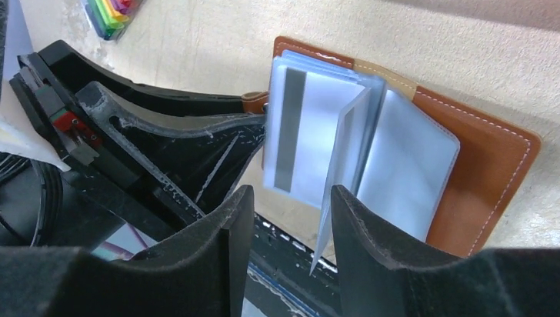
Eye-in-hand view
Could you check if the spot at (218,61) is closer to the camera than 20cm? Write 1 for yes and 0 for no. 0
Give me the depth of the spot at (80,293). 3.6cm from the camera.
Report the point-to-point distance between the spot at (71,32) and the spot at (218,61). 27.0cm
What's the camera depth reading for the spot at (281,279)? The spot at (281,279) sits about 30.6cm away.
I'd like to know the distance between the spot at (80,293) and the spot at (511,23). Estimated: 17.1cm.
